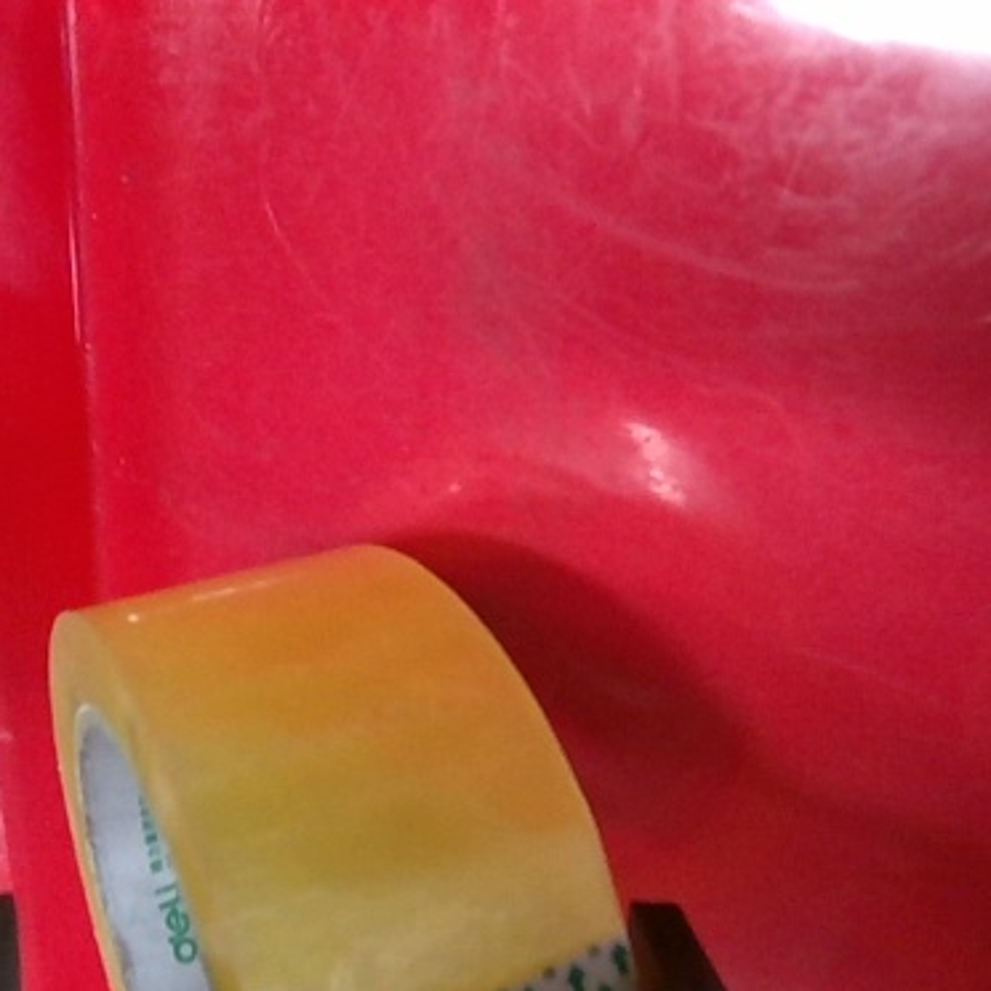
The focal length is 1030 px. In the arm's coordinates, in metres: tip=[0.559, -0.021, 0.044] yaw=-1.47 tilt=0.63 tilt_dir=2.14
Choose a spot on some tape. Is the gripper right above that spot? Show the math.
Tape: pixel (342, 787)
Where the gripper would land: (472, 783)
Error right in the picture ≈ 0.018 m (as if seen from straight overhead; perspective puts the point's pixel left of the landing spot)
Error up in the picture ≈ 0.044 m
Picture right, in the arm's axes = (cos(yaw), sin(yaw)) = (cos(-1.47), sin(-1.47)) = (0.101, -0.995)
Picture up, in the arm's axes = (-sin(yaw), cos(yaw)) = (0.995, 0.101)
Move = error right × picture right + error up × picture up = 0.018 × (0.101, -0.995) + 0.044 × (0.995, 0.101) = (0.046, -0.013) m
Target = tip + move = (0.559, -0.021) + (0.046, -0.013) = (0.605, -0.034) m
Length of the move = √(0.046² + (-0.013)²) = 0.048 m
Lined up (within 0.02 m)? 0.048 ≥ 0.02, so no
